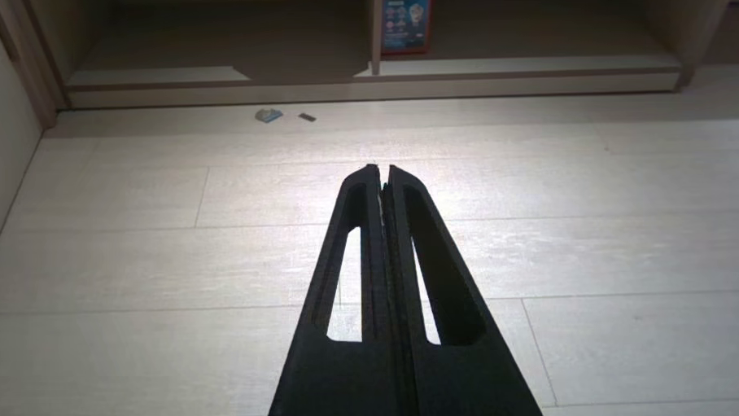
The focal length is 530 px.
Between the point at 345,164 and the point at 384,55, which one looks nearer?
the point at 345,164

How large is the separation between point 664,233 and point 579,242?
175 millimetres

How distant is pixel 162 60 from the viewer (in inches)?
54.15

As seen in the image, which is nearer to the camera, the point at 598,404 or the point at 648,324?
the point at 598,404

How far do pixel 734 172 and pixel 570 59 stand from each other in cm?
46.0

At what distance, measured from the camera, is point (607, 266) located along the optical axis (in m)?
0.994

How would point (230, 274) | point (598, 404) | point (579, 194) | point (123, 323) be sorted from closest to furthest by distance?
point (598, 404), point (123, 323), point (230, 274), point (579, 194)

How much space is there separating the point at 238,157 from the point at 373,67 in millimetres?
408

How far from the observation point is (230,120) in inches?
51.30

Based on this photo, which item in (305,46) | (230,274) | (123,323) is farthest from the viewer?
(305,46)

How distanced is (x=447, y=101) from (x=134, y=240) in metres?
0.834

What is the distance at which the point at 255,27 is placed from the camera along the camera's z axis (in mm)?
1503

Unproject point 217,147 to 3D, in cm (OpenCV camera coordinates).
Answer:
(-35.7, -14.2, 122.5)

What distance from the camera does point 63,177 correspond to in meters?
1.139

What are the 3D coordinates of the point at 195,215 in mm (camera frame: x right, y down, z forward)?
(-355, 14, 1063)

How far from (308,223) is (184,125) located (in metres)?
0.471

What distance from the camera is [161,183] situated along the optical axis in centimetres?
113.0

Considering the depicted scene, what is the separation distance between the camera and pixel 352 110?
1350 millimetres

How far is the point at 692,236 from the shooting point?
3.469 ft

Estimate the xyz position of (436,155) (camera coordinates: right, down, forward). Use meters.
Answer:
(0.151, -0.120, 1.224)

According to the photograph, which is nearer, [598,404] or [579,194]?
[598,404]

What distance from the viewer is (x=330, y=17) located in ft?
5.071

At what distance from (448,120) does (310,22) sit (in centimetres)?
52.6
